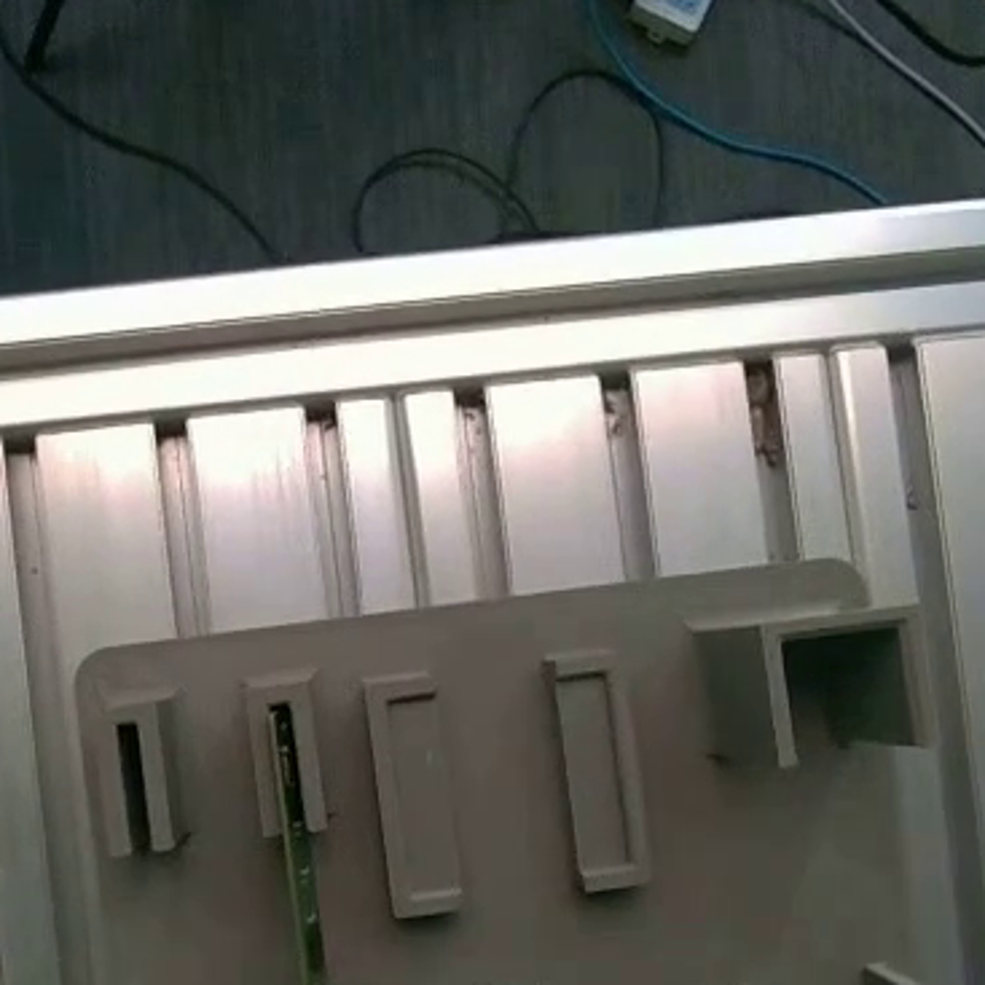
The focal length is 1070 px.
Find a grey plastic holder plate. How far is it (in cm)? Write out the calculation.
Location: (543, 825)
Opposite edges: (111, 974), (903, 877)
Size in the image = √((903 − 111)² + (974 − 877)²) = 798 px
True size ≈ 20.7 cm
Distance = focal length × true size ÷ size in the image = 1070 × 20.7 ÷ 798 = 27.8 cm
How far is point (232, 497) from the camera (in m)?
0.280
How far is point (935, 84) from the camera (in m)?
1.168
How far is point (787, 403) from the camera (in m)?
0.287
